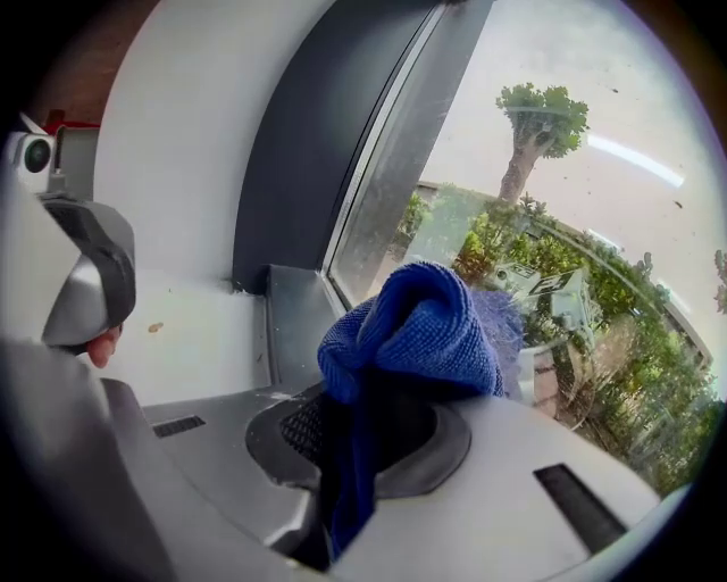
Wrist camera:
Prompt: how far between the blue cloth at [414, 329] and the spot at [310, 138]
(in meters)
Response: 0.211 meters

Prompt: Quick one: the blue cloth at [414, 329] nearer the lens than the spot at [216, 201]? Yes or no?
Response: Yes

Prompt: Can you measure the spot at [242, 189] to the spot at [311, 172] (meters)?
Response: 0.079 meters

